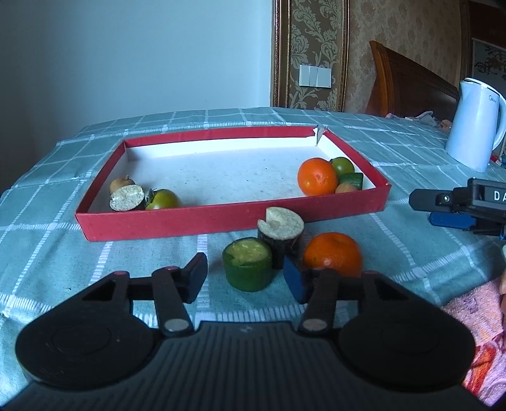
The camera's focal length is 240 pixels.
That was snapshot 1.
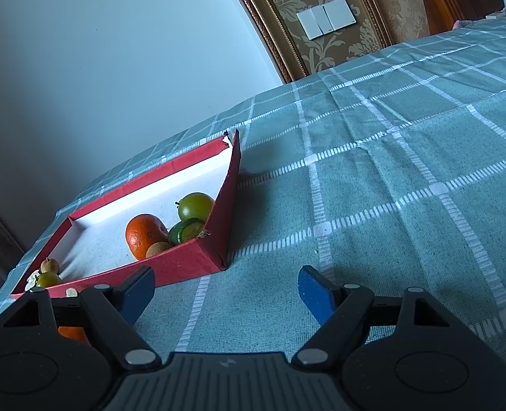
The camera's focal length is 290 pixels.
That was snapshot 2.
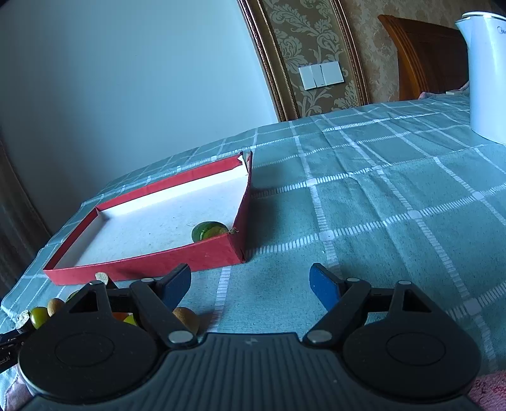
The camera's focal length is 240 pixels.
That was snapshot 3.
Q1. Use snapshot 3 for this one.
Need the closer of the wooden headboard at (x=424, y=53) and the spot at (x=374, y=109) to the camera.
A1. spot at (x=374, y=109)

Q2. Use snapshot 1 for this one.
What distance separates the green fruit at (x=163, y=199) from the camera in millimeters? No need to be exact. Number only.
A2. 191

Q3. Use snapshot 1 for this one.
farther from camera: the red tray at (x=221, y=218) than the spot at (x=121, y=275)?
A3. yes

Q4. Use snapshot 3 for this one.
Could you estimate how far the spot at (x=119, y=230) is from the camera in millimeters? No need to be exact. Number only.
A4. 342

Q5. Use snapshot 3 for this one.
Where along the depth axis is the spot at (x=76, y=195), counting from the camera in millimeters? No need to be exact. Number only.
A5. 868

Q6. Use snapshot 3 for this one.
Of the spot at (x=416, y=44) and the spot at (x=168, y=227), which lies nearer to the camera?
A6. spot at (x=168, y=227)

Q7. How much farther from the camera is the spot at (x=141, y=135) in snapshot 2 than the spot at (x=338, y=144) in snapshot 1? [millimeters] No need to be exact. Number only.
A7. 553

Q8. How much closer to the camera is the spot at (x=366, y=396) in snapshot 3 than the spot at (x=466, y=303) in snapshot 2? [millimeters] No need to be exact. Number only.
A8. 74

